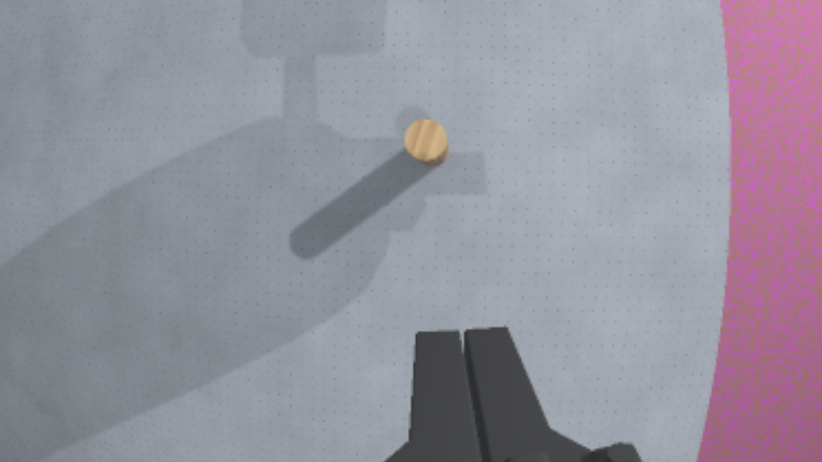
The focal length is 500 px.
gripper-frame up/down to pixel (440, 105): up: 0.008 meters
end effector advance needed to reach the cylinder at (427, 142): 0.183 meters
L/R of pixel (330, 129) w.r.t. gripper: left
tool tip to pixel (462, 166): 0.233 meters
